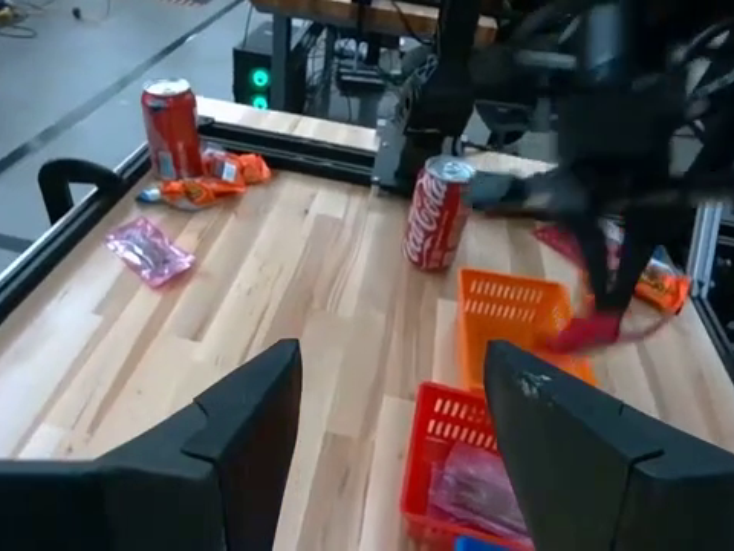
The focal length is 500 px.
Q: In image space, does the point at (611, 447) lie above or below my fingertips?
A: below
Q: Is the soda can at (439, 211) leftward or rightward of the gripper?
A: right
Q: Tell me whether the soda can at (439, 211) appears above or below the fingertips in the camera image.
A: above
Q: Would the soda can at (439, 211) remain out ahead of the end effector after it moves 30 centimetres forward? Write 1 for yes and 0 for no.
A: 1
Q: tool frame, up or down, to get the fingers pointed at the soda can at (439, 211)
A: down
